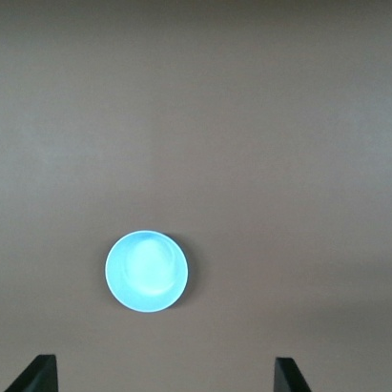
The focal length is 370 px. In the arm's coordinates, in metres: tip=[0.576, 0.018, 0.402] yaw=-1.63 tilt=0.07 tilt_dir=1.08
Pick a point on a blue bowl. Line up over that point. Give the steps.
Blue bowl: at (146, 272)
Going straight down, the gripper lands at: (202, 246)
Error right in the image ≈ -0.088 m
Error up in the image ≈ -0.040 m
Image right, in the arm's axes = (cos(yaw), sin(yaw)) = (cos(-1.63), sin(-1.63)) = (-0.059, -0.998)
Image up, in the arm's axes = (-sin(yaw), cos(yaw)) = (0.998, -0.059)
Move = error right · image right + error up · image up = -0.088 · (-0.059, -0.998) + (-0.040) · (0.998, -0.059) = (-0.035, 0.090) m
Goal = tip + move = (0.576, 0.018) + (-0.035, 0.090) = (0.541, 0.108) m
Distance to move = √((-0.035)² + 0.090²) = 0.097 m
Lined up before moving (within 0.02 m)? 0.097 ≥ 0.02, so no
